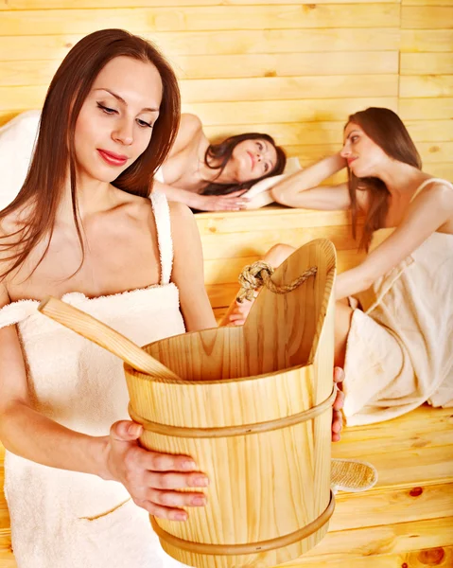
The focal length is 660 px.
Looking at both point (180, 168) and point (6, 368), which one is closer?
point (6, 368)

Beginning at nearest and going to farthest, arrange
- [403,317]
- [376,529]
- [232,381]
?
[232,381] → [376,529] → [403,317]

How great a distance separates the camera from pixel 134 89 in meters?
1.08

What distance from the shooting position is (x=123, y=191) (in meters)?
1.25

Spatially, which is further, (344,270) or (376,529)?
(344,270)

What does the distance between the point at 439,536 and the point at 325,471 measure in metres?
1.31

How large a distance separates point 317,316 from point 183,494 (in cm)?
24

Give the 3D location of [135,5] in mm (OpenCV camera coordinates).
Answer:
(-366, -1122, 2648)

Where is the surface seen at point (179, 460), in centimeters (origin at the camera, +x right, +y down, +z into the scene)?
(-5, 18, 65)

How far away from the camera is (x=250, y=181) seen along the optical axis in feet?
9.21

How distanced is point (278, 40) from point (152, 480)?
96.5 inches

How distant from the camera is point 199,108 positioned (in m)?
2.79

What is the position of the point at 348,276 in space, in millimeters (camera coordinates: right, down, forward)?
(464, -27, 2498)

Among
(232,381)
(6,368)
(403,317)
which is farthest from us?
(403,317)

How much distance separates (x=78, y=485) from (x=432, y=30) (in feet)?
8.60

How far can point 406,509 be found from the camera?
71.1 inches

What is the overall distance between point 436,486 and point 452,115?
186 centimetres

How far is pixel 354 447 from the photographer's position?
6.86 feet

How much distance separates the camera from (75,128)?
1.09 m

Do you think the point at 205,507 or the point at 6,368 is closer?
the point at 205,507

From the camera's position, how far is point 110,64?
1083 mm

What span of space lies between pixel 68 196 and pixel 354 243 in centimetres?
194

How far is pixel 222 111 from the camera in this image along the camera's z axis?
280 centimetres
